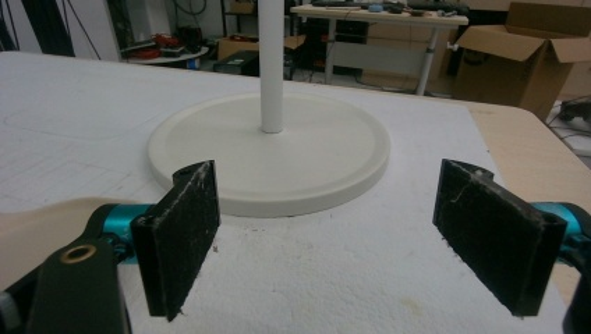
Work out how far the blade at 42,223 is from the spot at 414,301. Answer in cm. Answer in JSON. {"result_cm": 21.4}
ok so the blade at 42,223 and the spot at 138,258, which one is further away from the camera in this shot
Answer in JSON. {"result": "blade at 42,223"}
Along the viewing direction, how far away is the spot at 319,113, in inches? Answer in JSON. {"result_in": 11.9}
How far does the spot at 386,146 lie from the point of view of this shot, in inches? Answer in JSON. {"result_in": 9.5}
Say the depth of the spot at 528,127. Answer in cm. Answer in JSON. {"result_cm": 35.8}
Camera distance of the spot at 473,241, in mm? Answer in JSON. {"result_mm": 81}
